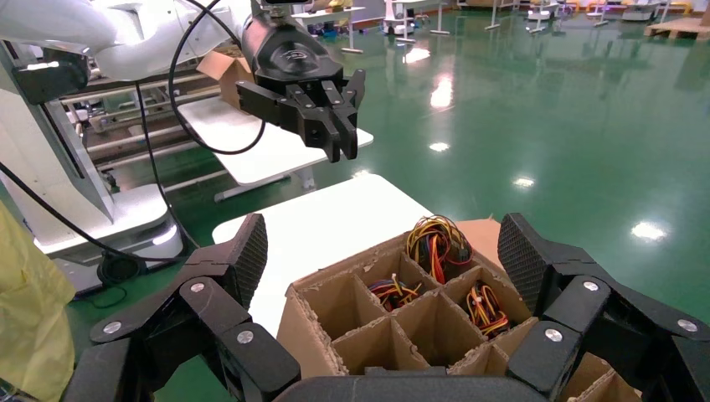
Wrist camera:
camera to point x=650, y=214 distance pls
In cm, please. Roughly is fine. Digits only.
200
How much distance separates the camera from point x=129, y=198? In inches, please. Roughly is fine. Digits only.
76
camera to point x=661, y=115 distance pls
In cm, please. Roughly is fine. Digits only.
311
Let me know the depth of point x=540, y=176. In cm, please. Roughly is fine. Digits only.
242
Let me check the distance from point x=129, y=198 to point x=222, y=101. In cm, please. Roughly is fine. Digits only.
73
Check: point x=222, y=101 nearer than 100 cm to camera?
No.
